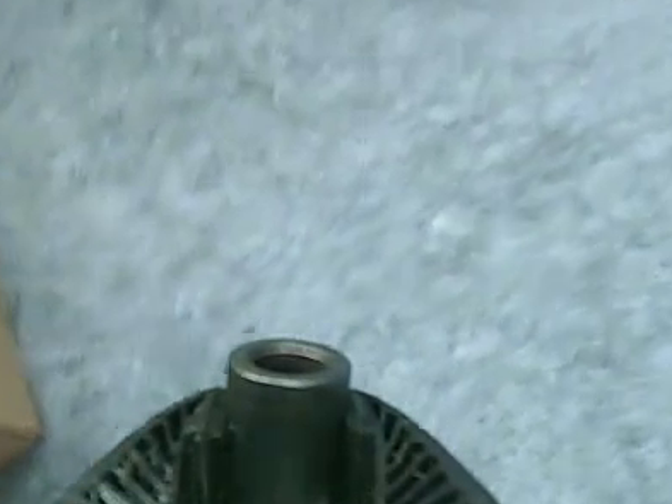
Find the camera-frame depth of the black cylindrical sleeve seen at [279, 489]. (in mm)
113 mm
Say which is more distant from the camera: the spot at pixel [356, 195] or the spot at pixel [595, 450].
The spot at pixel [356, 195]
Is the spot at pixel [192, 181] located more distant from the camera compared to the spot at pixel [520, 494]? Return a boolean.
True
